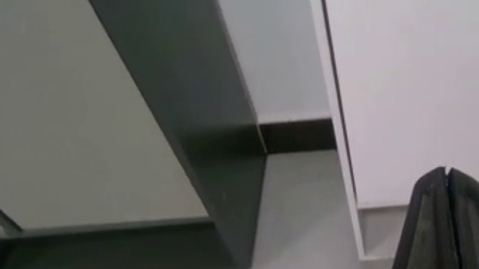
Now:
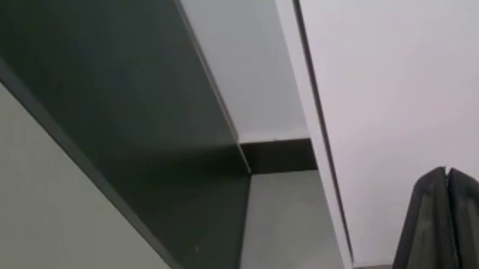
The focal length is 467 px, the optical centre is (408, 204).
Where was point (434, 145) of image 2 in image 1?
[419, 84]
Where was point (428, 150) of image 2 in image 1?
[415, 89]
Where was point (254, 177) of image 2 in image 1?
[270, 157]
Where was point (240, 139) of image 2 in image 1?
[259, 120]
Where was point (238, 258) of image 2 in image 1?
[257, 221]
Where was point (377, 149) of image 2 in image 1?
[374, 87]
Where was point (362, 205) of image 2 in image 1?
[363, 143]
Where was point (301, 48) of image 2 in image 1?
out of view
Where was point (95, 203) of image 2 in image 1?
[151, 137]
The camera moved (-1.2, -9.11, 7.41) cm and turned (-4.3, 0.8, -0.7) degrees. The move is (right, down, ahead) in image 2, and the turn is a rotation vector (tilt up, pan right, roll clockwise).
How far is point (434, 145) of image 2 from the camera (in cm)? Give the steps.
Match in image 1: (419, 84)
Lens distortion: small
Corrected for the turn = (419, 84) rotated by (4.3, -0.8, 0.7) degrees = (414, 46)
Disparity in y = 46 - 145 = -99 px
Pixels from centre = 46 - 204 = -158 px
Depth = (focal length * move down - pixels from centre * move ahead) / disparity = (467 * (-9.11) - (-158) * 7.41) / (-99) = (-4254.37 - (-1170.78)) / (-99) = -3083.59 / (-99) = 31.1 cm
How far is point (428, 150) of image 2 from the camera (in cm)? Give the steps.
Match in image 1: (415, 89)
Lens distortion: small
Corrected for the turn = (415, 89) rotated by (4.3, -0.8, 0.7) degrees = (410, 51)
Disparity in y = 51 - 150 = -99 px
Pixels from centre = 51 - 204 = -153 px
Depth = (focal length * move down - pixels from centre * move ahead) / disparity = (467 * (-9.11) - (-153) * 7.41) / (-99) = (-4254.37 - (-1133.73)) / (-99) = -3120.64 / (-99) = 31.5 cm
